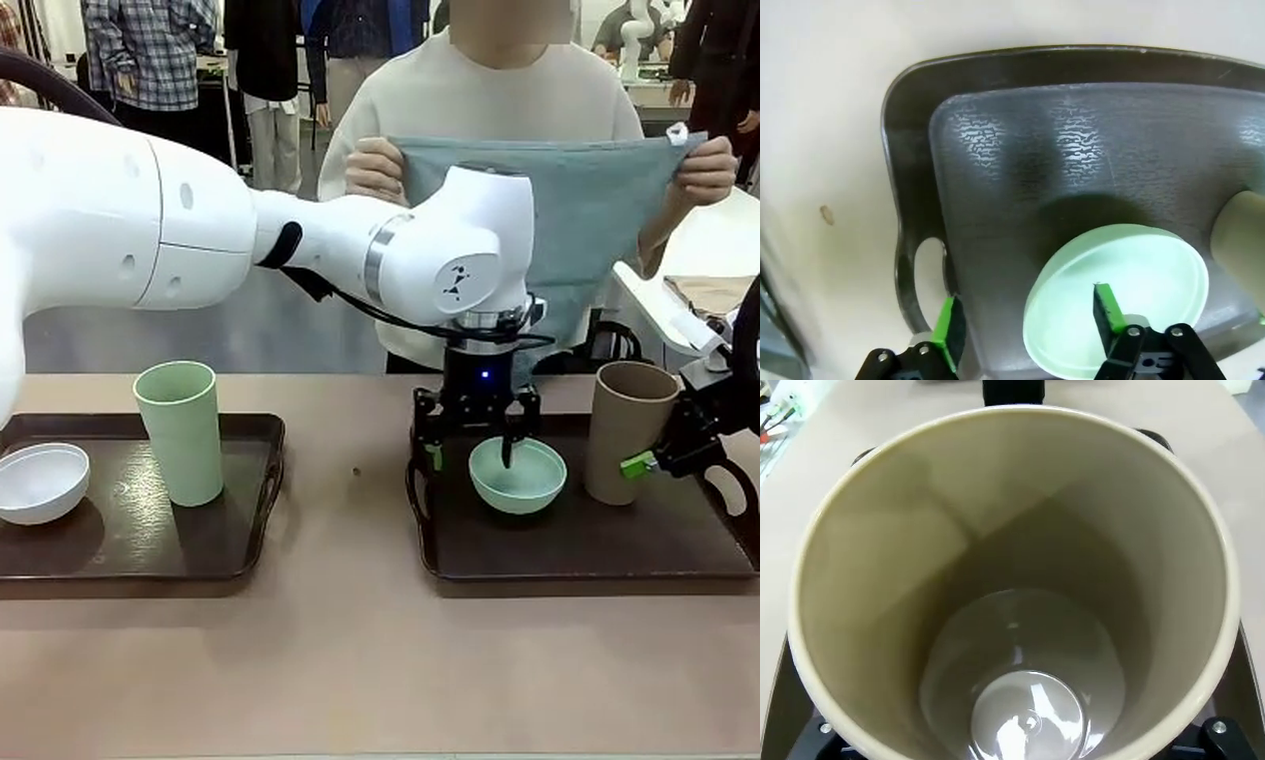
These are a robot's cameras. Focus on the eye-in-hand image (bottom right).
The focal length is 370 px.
I'm wondering how far the cup located at (1013, 612) is from the spot at (1043, 691).
Answer:
4.0cm
Which one is closer to the lens, the cup located at (1013, 612) or the spot at (1005, 442), in this image?
Answer:
The spot at (1005, 442)
How far back from the lens is the spot at (821, 642)?
Answer:
8.2cm
What's the camera depth reading for the spot at (1043, 691)?
Answer:
16.7cm
Measure how much further back the spot at (1014, 390) is relative to the spot at (1075, 512).
Answer:
11.0cm
Seen from the camera, which is farther off, the spot at (1074, 440) or the spot at (778, 682)?
Answer:
The spot at (778, 682)
